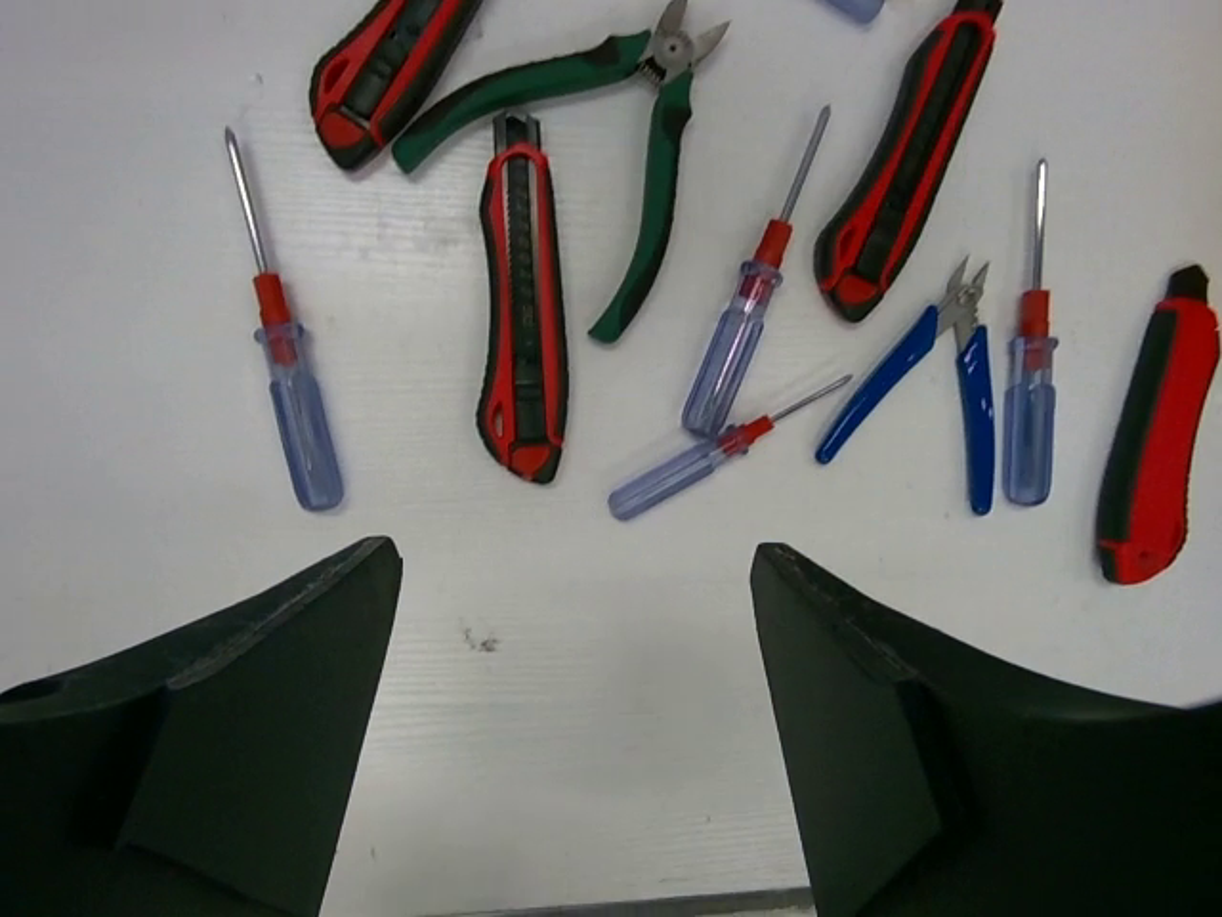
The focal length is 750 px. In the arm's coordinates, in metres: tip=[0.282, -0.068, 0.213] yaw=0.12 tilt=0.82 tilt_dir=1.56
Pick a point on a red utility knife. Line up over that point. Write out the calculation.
Red utility knife: pixel (524, 402)
Going straight down, the gripper lands at: (536, 480)
Offset right in the picture ≈ -0.006 m
Offset up in the picture ≈ 0.034 m
Picture right, in the arm's axes = (cos(yaw), sin(yaw)) = (cos(0.12), sin(0.12)) = (0.993, 0.120)
Picture up, in the arm's axes = (-sin(yaw), cos(yaw)) = (-0.120, 0.993)
Move = offset right · picture right + offset up · picture up = -0.006 · (0.993, 0.120) + 0.034 · (-0.120, 0.993) = (-0.010, 0.033) m
Target = tip + move = (0.282, -0.068) + (-0.010, 0.033) = (0.272, -0.035) m
Length of the move = √((-0.010)² + 0.033²) = 0.034 m
Lined up before the move (within 0.02 m)? 0.034 ≥ 0.02, so no
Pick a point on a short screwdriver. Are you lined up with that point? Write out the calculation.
Short screwdriver: pixel (294, 386)
Going straight down, the gripper lands at: (536, 480)
Offset right in the picture ≈ -0.103 m
Offset up in the picture ≈ 0.041 m
Picture right, in the arm's axes = (cos(yaw), sin(yaw)) = (cos(0.12), sin(0.12)) = (0.993, 0.120)
Picture up, in the arm's axes = (-sin(yaw), cos(yaw)) = (-0.120, 0.993)
Move = offset right · picture right + offset up · picture up = -0.103 · (0.993, 0.120) + 0.041 · (-0.120, 0.993) = (-0.107, 0.028) m
Target = tip + move = (0.282, -0.068) + (-0.107, 0.028) = (0.175, -0.040) m
Length of the move = √((-0.107)² + 0.028²) = 0.111 m
Lined up (within 0.02 m)? 0.111 ≥ 0.02, so no
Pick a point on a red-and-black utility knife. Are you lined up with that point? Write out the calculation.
Red-and-black utility knife: pixel (863, 249)
Going straight down, the gripper lands at: (536, 480)
Offset right in the picture ≈ 0.145 m
Offset up in the picture ≈ 0.103 m
Picture right, in the arm's axes = (cos(yaw), sin(yaw)) = (cos(0.12), sin(0.12)) = (0.993, 0.120)
Picture up, in the arm's axes = (-sin(yaw), cos(yaw)) = (-0.120, 0.993)
Move = offset right · picture right + offset up · picture up = 0.145 · (0.993, 0.120) + 0.103 · (-0.120, 0.993) = (0.132, 0.120) m
Target = tip + move = (0.282, -0.068) + (0.132, 0.120) = (0.414, 0.052) m
Length of the move = √(0.132² + 0.120²) = 0.178 m
Lined up (within 0.02 m)? 0.178 ≥ 0.02, so no
